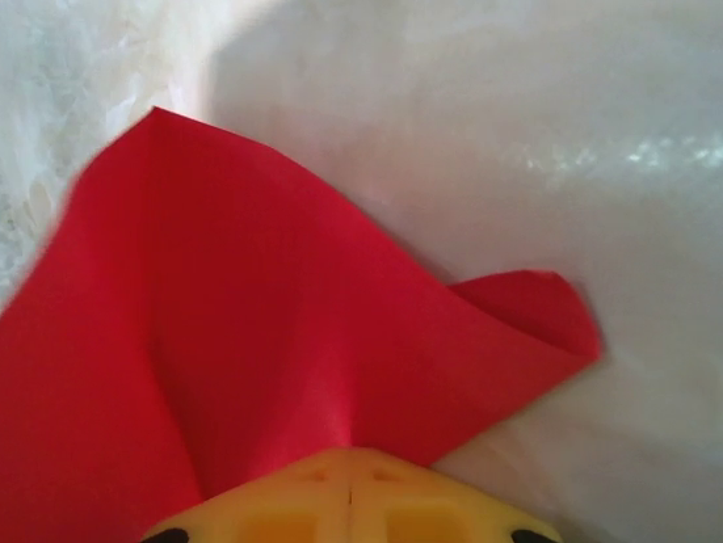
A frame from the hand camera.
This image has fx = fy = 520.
<question>Straight-line distance, point x=587, y=514 to point x=175, y=190 (m)? Reply in plain English.</question>
<answer>Point x=587, y=514 and point x=175, y=190 sit about 0.089 m from each other.</answer>
<question>Straight-line distance, point x=210, y=168 to point x=221, y=118 (m)? Reply in plain English.</question>
<answer>Point x=210, y=168 and point x=221, y=118 sit about 0.010 m from each other.</answer>
<question>Straight-line distance, point x=141, y=167 to point x=478, y=120 (m)? Reply in plain English.</question>
<answer>Point x=141, y=167 and point x=478, y=120 sit about 0.077 m from each other.</answer>
<question>how far away is point x=478, y=504 from the camera in this shot
Use m. Reply in plain English.</question>
<answer>Point x=478, y=504 is at a depth of 0.069 m.</answer>
<question>Along the viewing direction, how far away is point x=478, y=120 (m)? Reply in plain English.</question>
<answer>The distance from the camera to point x=478, y=120 is 0.061 m.</answer>
<question>Please compare point x=587, y=514 and point x=175, y=190 and say which is nearer to the camera. Reply in plain English.</question>
<answer>In the depth comparison of point x=587, y=514 and point x=175, y=190, the closer one is point x=587, y=514.</answer>
<question>depth of point x=221, y=118
Use m. Reply in plain English.</question>
<answer>From the look of it, point x=221, y=118 is 0.097 m from the camera.</answer>
<question>Point x=141, y=167 closer than 0.15 m to the lens?</question>
<answer>yes</answer>
